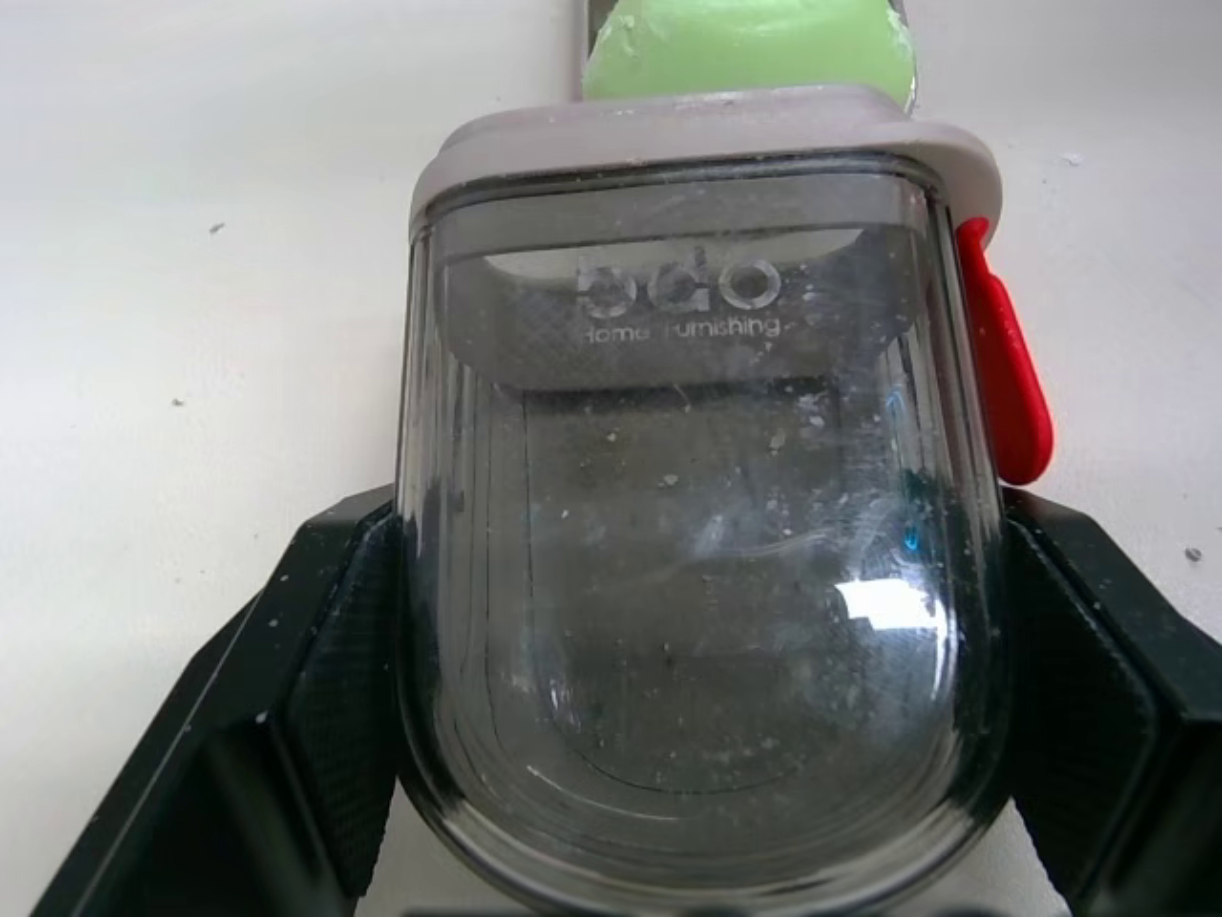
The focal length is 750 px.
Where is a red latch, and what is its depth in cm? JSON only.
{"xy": [1007, 373], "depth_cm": 8.8}
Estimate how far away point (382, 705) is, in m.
0.078
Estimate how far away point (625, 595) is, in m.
0.074
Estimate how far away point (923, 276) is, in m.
0.082
